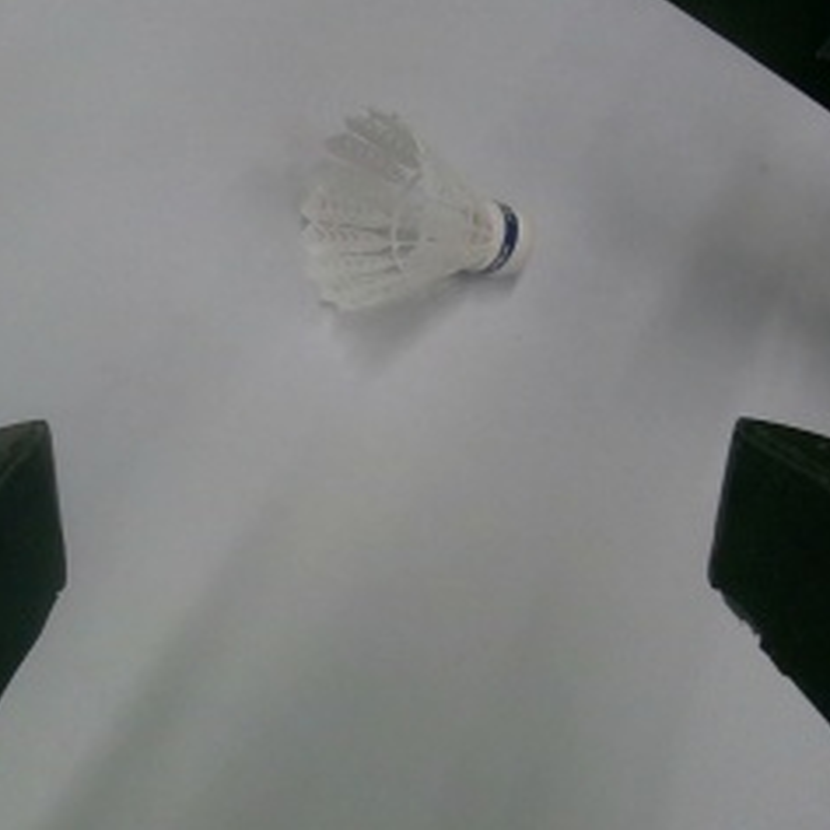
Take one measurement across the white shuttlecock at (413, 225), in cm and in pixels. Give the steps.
True size: about 5.7 cm
Edges: (386, 113), (428, 287)
Size in the image = sqrt((428 - 386)^2 + (287 - 113)^2) = 179 px
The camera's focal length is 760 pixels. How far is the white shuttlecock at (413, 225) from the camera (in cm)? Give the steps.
Distance from the camera = focal length * true size / size in the image = 760 * 5.7 / 179 = 24.2 cm
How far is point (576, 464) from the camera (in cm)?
25.8
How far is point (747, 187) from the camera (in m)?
0.359
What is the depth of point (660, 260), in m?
0.318
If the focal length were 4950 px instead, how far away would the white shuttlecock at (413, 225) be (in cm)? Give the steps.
Distance from the camera = focal length * true size / size in the image = 4950 * 5.7 / 179 = 157.6 cm
